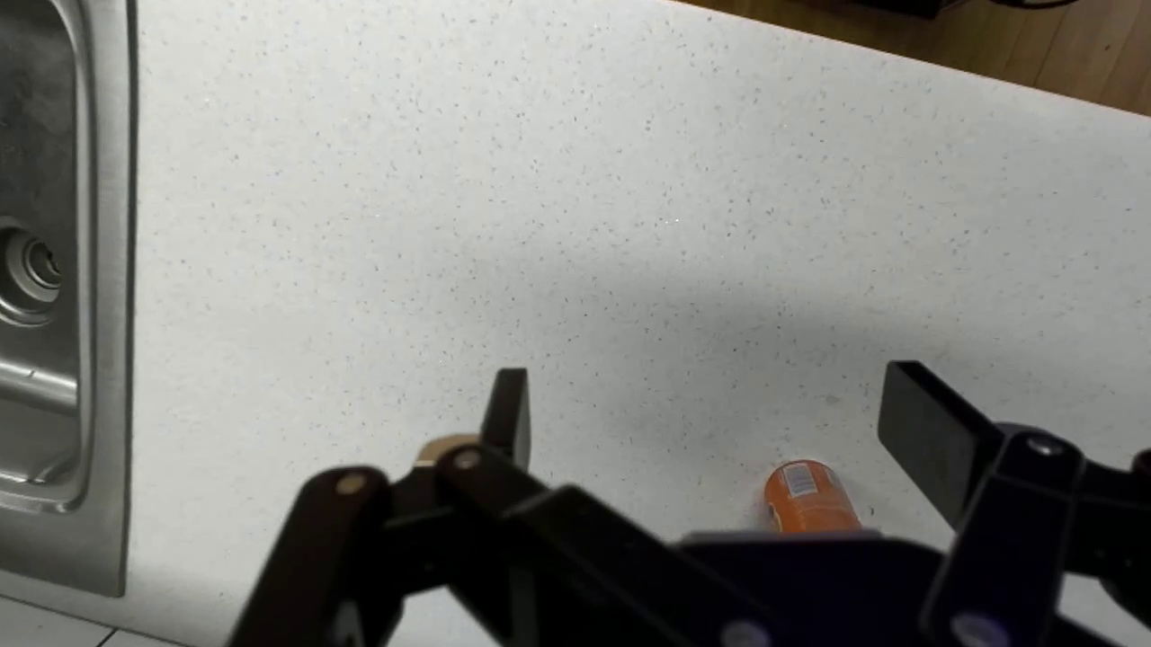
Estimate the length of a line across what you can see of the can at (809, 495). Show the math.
Physical size: about 5.8 cm
Edges: (763, 497), (847, 495)
Size in the image = sqrt((847 - 763)^2 + (497 - 495)^2) = 84 px
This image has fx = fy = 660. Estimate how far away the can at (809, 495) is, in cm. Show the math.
Distance = focal length * physical size / size in the image = 660 * 5.8 / 84 = 45.6 cm
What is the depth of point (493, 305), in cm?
48.4
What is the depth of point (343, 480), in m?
0.11
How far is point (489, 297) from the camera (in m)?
0.48
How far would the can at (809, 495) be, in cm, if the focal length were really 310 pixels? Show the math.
Distance = focal length * physical size / size in the image = 310 * 5.8 / 84 = 21.4 cm
